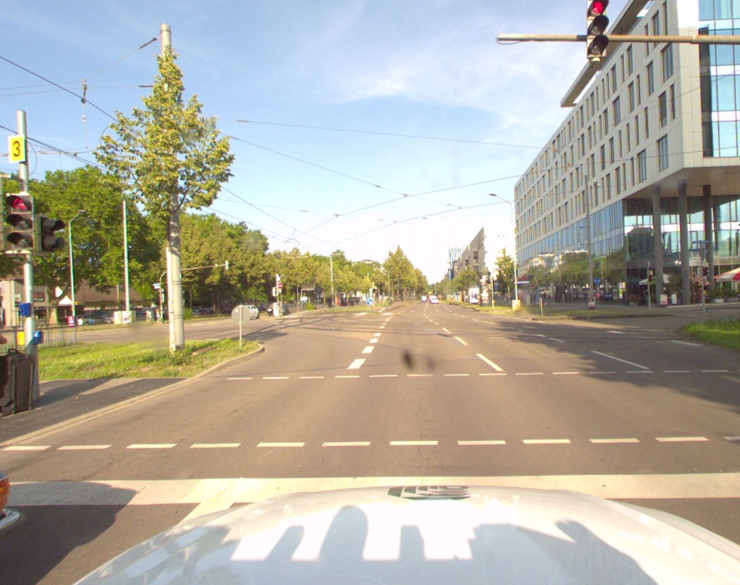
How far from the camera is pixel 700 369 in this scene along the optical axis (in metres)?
9.11

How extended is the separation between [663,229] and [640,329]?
27935 millimetres

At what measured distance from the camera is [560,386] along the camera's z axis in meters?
7.90

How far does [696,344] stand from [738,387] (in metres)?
6.10

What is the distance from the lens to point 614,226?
165 ft

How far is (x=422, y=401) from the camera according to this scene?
7154 millimetres

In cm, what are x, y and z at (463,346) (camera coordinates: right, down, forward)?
(275, 155, 1407)

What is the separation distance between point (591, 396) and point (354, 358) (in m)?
6.60

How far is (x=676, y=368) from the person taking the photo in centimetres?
927

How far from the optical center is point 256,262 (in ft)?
260

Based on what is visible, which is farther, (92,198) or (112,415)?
(92,198)

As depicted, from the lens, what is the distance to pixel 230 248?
69.8 meters

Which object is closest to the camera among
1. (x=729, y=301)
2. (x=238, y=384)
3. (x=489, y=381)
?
(x=489, y=381)

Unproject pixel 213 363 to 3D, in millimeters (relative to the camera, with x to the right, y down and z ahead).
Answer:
(-3505, 1613, 11743)

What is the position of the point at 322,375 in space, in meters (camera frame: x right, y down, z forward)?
(-0.88, 1.63, 9.86)

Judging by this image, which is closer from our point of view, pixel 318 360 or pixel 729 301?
pixel 318 360

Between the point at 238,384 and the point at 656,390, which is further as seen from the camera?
the point at 238,384

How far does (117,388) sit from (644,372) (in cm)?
946

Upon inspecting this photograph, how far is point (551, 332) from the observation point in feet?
59.2

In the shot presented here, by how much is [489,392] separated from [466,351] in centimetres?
549

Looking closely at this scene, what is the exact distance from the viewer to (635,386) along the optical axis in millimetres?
7618

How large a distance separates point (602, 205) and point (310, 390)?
176 feet

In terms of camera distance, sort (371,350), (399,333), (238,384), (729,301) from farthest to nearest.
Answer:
(729,301)
(399,333)
(371,350)
(238,384)
